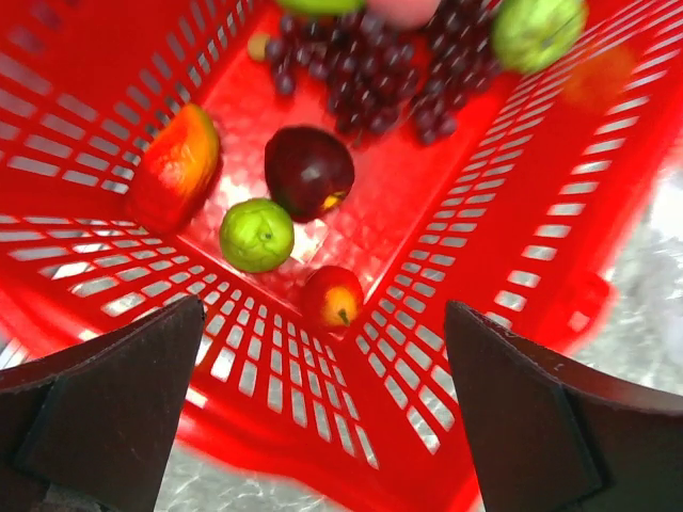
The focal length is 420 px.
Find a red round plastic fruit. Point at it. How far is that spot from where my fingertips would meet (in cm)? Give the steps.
Where the fingertips would meet: at (323, 308), depth ≈ 14.9 cm
Red round plastic fruit: at (333, 298), depth ≈ 34.6 cm
Forward = object depth - fingertip depth = 34.6 - 14.9 = 19.7 cm
Right of the fingertips ≈ 0.0 cm
Down from the fingertips ≈ 1.5 cm
Distance = √(forward² + right² + down²) = √(19.7² + 0.0² + 1.5²) = 19.8 cm
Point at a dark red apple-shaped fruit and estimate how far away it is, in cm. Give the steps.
Location: (310, 165)
Edges: (273, 137), (339, 203)
Apparent span = √((339 - 273)² + (203 - 137)²) = 93 px
Real span ≈ 8.1 cm
Depth = focal length · real span / apparent span = 420 · 8.1 / 93 = 36.6 cm
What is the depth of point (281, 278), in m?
0.41
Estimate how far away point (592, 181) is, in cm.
24.2
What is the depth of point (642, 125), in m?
0.24
